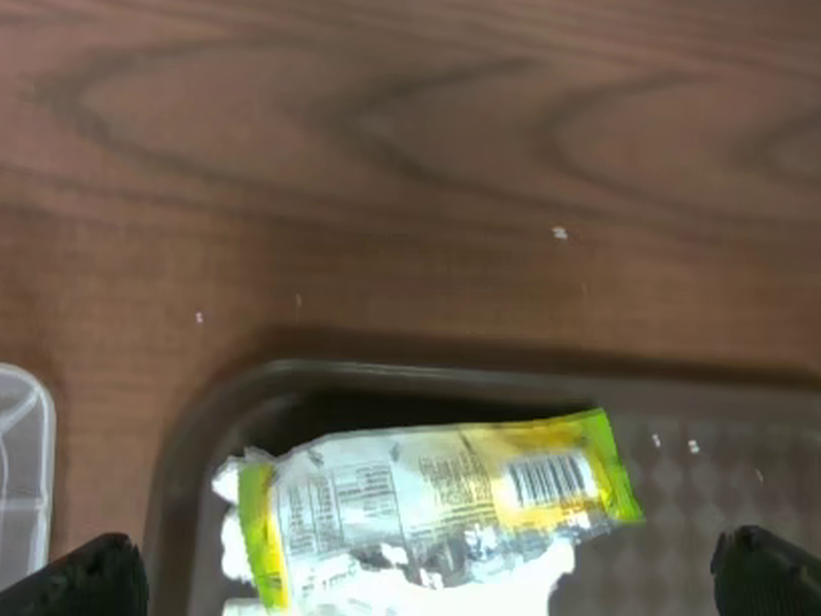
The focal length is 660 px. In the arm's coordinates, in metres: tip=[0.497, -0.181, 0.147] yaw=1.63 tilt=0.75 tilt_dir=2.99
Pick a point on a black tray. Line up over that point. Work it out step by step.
Black tray: pixel (727, 445)
Where the gripper would land: (351, 540)
Offset right in the picture ≈ 0.157 m
Offset up in the picture ≈ 0.037 m
Picture right, in the arm's axes = (cos(yaw), sin(yaw)) = (cos(1.63), sin(1.63)) = (-0.059, 0.998)
Picture up, in the arm's axes = (-sin(yaw), cos(yaw)) = (-0.998, -0.059)
Move = offset right × picture right + offset up × picture up = 0.157 × (-0.059, 0.998) + 0.037 × (-0.998, -0.059) = (-0.046, 0.155) m
Goal = tip + move = (0.497, -0.181) + (-0.046, 0.155) = (0.451, -0.026) m
Length of the move = √((-0.046)² + 0.155²) = 0.162 m
Lined up already (within 0.02 m)? 0.162 ≥ 0.02, so no
